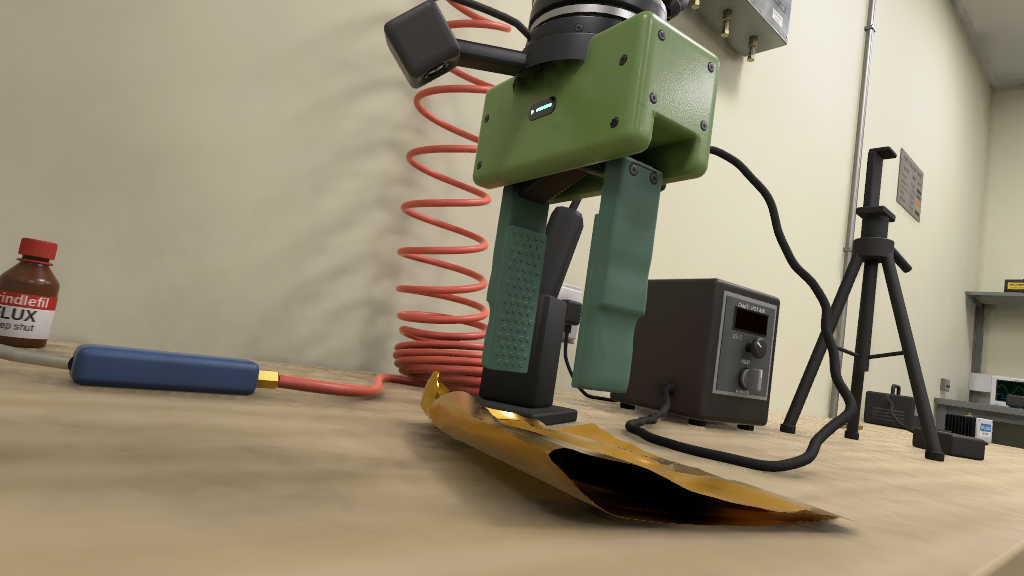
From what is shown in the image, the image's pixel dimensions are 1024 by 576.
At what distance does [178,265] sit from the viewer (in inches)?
25.28

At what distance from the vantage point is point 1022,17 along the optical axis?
2.866m

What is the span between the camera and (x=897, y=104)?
91.48 inches

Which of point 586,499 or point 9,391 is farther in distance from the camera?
point 9,391

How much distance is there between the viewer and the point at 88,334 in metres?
0.590

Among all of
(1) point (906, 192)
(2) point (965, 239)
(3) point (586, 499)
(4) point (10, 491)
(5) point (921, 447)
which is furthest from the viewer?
(2) point (965, 239)

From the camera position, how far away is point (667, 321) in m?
0.802

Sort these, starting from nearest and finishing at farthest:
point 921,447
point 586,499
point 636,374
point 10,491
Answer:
point 10,491
point 586,499
point 636,374
point 921,447

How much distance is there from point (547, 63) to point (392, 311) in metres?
0.609

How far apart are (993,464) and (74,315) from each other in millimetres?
1251

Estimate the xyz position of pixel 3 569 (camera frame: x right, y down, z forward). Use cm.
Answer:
(-10.3, 5.7, 11.8)

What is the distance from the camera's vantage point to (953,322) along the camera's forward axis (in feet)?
9.976

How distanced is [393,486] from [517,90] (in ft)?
0.604

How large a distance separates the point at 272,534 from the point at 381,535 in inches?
1.19

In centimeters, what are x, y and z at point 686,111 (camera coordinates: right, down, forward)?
(6.7, -6.8, 22.4)

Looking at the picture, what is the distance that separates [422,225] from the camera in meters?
0.852

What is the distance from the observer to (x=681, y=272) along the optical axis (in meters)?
1.313

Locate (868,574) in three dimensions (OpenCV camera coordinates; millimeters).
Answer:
(128, 103, 209)

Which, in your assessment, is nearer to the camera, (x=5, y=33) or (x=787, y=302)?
(x=5, y=33)

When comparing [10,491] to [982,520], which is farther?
[982,520]

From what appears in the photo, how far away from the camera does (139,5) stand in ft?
2.007

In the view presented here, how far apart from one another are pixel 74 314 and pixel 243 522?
0.554 m

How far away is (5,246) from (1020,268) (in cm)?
431.3
